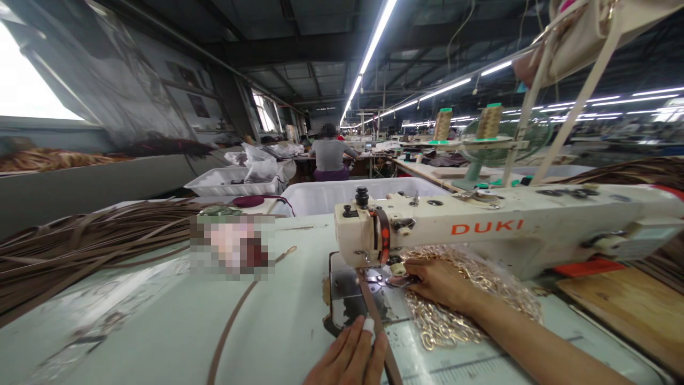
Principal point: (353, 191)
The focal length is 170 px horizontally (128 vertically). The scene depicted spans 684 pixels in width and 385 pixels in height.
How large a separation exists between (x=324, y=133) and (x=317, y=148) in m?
0.344

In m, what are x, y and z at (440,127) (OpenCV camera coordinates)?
(0.266, -0.259, 0.507)

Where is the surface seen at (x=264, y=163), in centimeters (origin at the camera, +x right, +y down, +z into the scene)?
(-84.8, -35.5, 157.2)

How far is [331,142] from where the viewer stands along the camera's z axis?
166.7cm

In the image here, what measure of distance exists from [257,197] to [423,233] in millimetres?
887

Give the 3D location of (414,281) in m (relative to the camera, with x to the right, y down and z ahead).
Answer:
(0.103, 0.203, 0.280)

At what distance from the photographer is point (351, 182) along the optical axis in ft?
3.989

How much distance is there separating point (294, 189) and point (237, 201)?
0.348 metres

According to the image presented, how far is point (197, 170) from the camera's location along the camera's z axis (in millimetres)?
2867

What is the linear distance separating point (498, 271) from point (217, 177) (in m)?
2.073

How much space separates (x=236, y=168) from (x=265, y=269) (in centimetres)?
179.0

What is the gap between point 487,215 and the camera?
0.733 ft

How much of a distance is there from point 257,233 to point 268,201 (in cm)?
56.6

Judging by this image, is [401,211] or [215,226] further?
[215,226]

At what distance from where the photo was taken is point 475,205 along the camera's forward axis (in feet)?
0.772

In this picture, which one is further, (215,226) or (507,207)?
(215,226)

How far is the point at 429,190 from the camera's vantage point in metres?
1.088

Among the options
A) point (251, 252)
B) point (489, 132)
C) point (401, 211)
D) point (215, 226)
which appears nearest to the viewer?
point (401, 211)

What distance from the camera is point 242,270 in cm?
32.3

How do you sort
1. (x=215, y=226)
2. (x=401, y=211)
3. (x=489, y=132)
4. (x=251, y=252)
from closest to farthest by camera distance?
(x=401, y=211) < (x=215, y=226) < (x=251, y=252) < (x=489, y=132)

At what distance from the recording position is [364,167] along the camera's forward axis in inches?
102.68

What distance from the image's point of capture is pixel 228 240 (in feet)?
1.009
